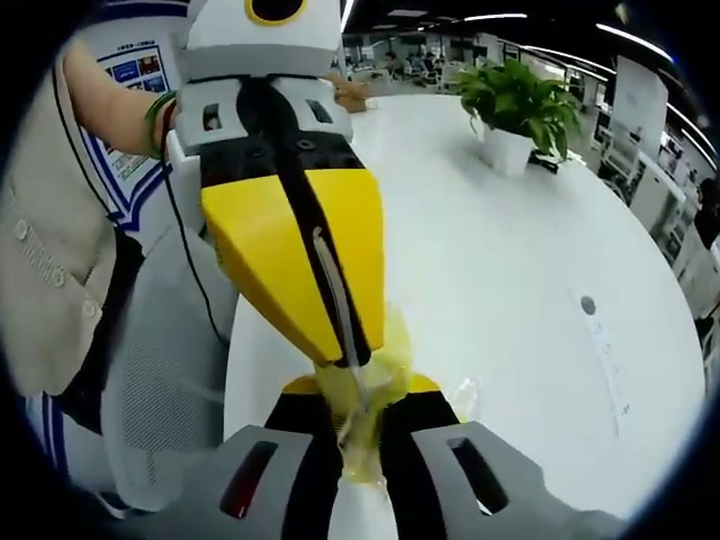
Q: In terms of distance from the camera, by what margin does the spot at (390, 248) exceed the spot at (199, 296)?
a. 207 mm b. 95 mm
A: b. 95 mm
Q: I want the one farther from the camera, the spot at (485, 212) or the spot at (289, 75).
a. the spot at (289, 75) b. the spot at (485, 212)
A: b. the spot at (485, 212)
Q: Along the optical axis, what's the offset from the spot at (368, 127) to the spot at (402, 79)?
a. 916 mm b. 3472 mm c. 1783 mm d. 6762 mm
A: b. 3472 mm
Q: Is the separation between the spot at (428, 208) and the camera under 1000 mm?
a. No b. Yes
A: b. Yes
Q: Not the pixel distance, the real one: how far is the spot at (390, 248) from the spot at (368, 127)?
a. 170 mm b. 1471 mm c. 349 mm d. 716 mm
A: d. 716 mm
Q: The spot at (199, 296) is how far from the spot at (289, 75)?
a. 350 mm b. 763 mm c. 1664 mm d. 3628 mm
A: a. 350 mm
